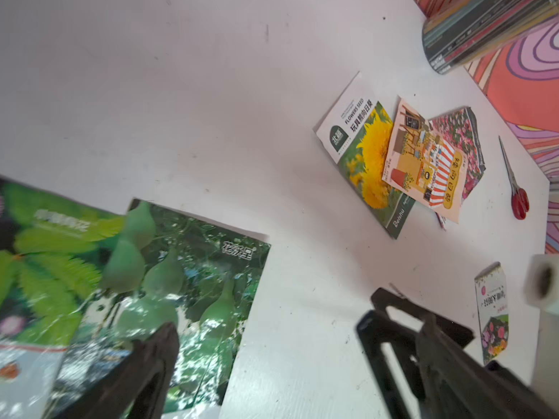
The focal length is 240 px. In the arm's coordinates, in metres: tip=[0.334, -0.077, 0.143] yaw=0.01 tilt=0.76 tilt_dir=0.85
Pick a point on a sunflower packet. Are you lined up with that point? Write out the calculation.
Sunflower packet: pixel (354, 133)
Spot straight below the gripper: (214, 274)
Error right in the image ~ 0.159 m
Error up in the image ~ 0.136 m
Image right, in the arm's axes = (cos(yaw), sin(yaw)) = (cos(0.01), sin(0.01)) = (1.000, 0.010)
Image up, in the arm's axes = (-sin(yaw), cos(yaw)) = (-0.010, 1.000)
Move = error right * image right + error up * image up = 0.159 * (1.000, 0.010) + 0.136 * (-0.010, 1.000) = (0.158, 0.138) m
New position = tip + move = (0.334, -0.077) + (0.158, 0.138) = (0.492, 0.061) m
Length of the move = sqrt(0.158**2 + 0.138**2) = 0.210 m
Lined up (within 0.02 m)? 0.210 >= 0.02, so no
